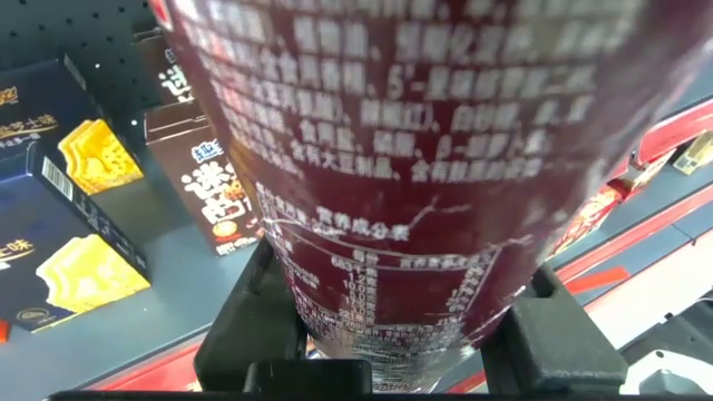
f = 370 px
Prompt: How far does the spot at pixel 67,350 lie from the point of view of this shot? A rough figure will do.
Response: 32 centimetres

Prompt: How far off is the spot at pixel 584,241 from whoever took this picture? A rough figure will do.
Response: 85 centimetres

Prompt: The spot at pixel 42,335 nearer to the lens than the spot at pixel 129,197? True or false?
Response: true

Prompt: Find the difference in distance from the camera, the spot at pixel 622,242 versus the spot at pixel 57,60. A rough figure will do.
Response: 55 centimetres

